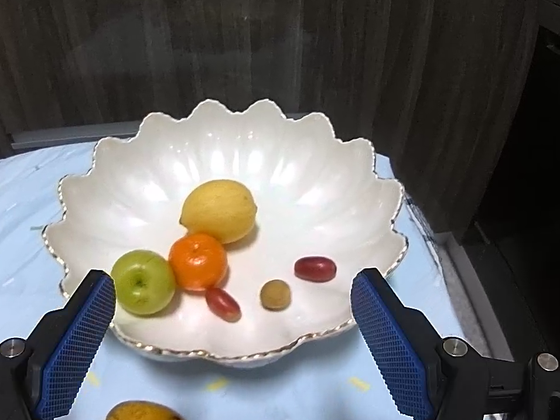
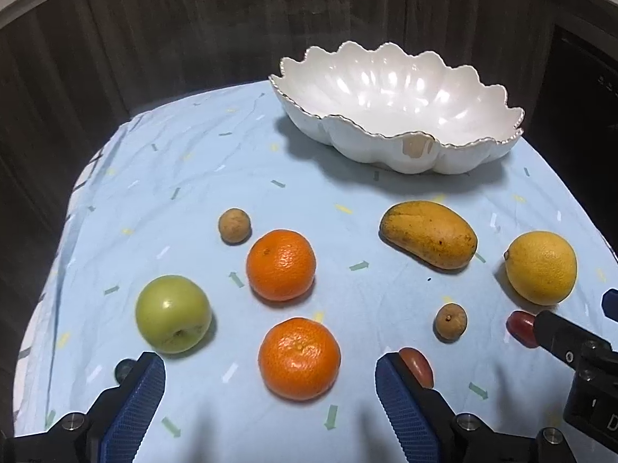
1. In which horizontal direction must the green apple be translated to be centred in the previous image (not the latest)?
Right
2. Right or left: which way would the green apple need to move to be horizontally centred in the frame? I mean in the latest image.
Right
